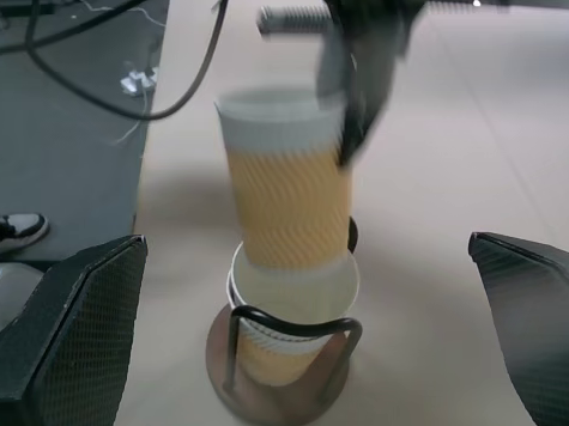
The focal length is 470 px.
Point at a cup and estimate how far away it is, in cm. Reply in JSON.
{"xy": [283, 137], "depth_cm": 18.9}
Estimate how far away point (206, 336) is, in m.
0.353
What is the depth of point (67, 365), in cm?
6.5
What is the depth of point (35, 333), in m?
0.064
